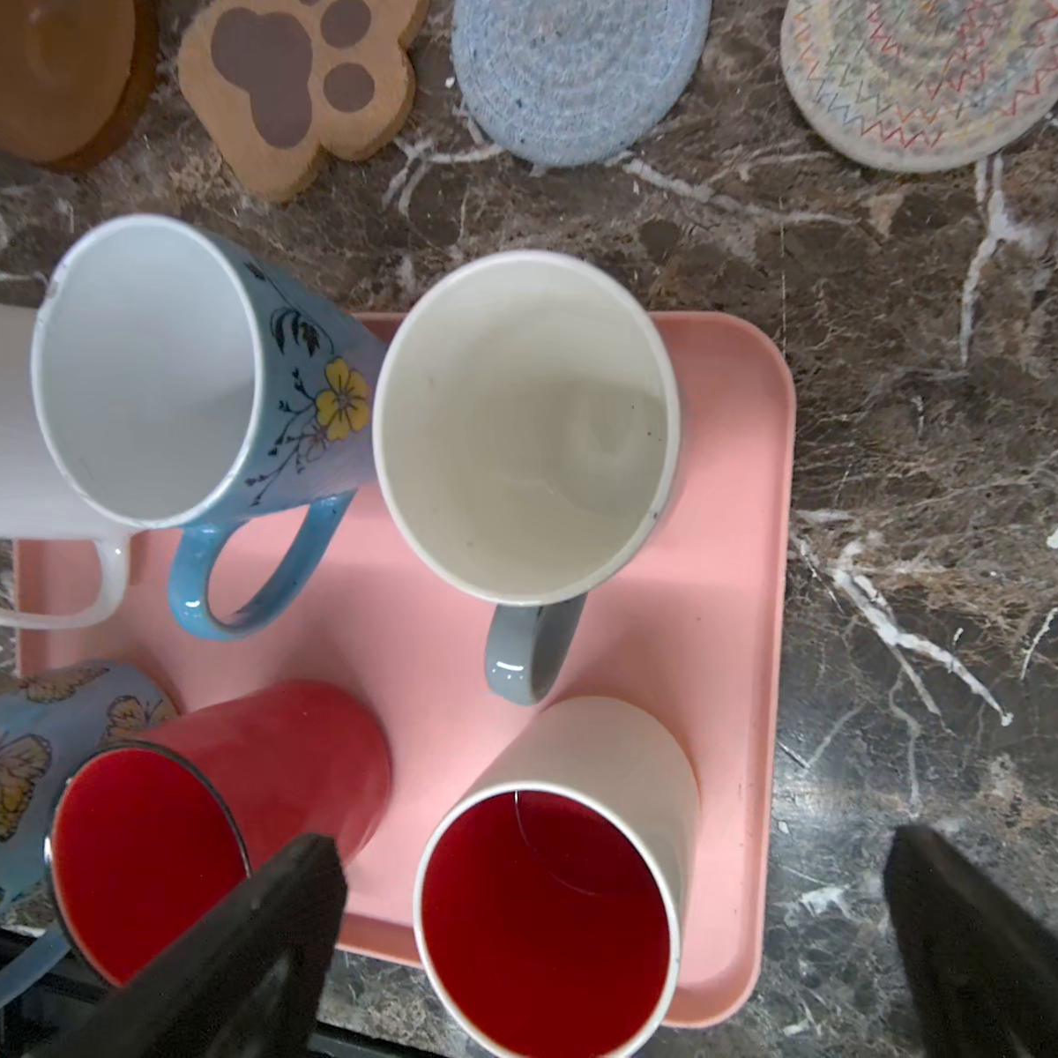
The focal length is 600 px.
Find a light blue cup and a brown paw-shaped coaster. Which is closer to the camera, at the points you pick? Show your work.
Light blue cup: pixel (201, 372), depth: about 21.5 cm
Brown paw-shaped coaster: pixel (295, 75), depth: about 26.3 cm
Compare the depths: 21.5 < 26.3
Answer: light blue cup
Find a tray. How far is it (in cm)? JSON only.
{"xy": [678, 644], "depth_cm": 24.4}
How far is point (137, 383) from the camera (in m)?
0.194
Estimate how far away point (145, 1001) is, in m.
0.062
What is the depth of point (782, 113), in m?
0.228
